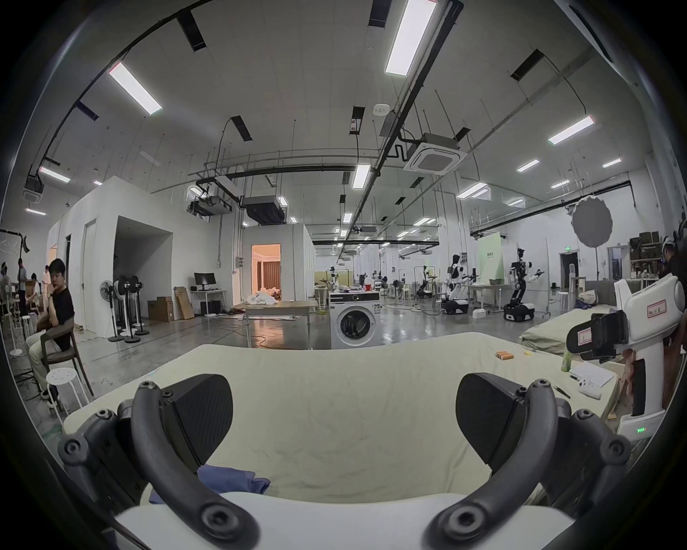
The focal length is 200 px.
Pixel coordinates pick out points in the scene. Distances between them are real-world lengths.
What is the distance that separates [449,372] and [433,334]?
2.819 m

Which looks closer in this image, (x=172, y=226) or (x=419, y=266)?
(x=172, y=226)

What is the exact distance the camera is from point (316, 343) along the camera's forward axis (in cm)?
317.8

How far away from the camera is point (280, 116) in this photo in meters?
4.209

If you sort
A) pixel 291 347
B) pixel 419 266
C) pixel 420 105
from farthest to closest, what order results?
pixel 419 266 > pixel 420 105 > pixel 291 347

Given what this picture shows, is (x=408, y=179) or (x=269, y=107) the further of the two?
(x=408, y=179)

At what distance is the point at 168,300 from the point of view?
393.3 cm

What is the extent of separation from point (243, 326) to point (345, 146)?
614.2 cm

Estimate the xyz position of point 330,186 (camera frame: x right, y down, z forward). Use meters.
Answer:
(-0.655, -4.176, 8.878)

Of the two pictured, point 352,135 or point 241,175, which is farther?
point 352,135

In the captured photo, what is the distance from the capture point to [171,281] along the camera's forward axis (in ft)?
13.461

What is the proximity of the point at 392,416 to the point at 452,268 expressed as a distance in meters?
5.259

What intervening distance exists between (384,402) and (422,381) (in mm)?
217

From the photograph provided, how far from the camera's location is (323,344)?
317.2 cm

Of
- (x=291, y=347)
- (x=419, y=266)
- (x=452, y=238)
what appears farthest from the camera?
(x=419, y=266)

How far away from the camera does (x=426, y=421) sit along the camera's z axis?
1.572ft

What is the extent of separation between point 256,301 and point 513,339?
12.319 feet

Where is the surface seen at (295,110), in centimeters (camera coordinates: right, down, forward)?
(-126.7, -431.2, 407.4)

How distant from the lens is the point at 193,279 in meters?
5.057

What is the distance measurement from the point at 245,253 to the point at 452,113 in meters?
8.215

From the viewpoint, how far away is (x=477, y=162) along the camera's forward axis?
605.2 centimetres

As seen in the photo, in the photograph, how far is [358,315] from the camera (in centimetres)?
243.0

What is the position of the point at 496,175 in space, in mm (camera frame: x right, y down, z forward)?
(6747, -4418, 6637)
